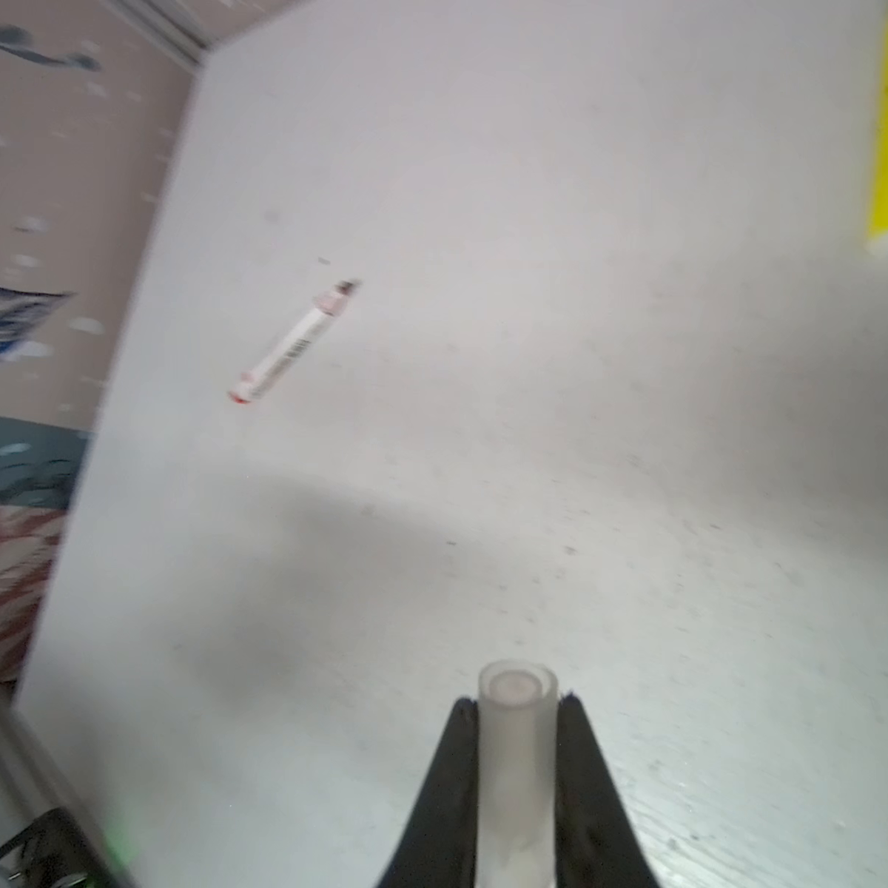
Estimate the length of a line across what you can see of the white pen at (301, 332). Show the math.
Real span ≈ 12.8 cm
Endpoints: (236, 401), (353, 280)
Span in pixels = √((353 - 236)² + (401 - 280)²) = 168 px
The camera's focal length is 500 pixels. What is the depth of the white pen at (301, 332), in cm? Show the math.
Depth = focal length × real span / span in pixels = 500 × 12.8 / 168 = 38.1 cm
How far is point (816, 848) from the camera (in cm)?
17.2
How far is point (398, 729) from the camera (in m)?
0.268
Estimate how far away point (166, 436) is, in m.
0.455
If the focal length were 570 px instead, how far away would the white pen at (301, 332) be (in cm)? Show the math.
Depth = focal length × real span / span in pixels = 570 × 12.8 / 168 = 43.4 cm
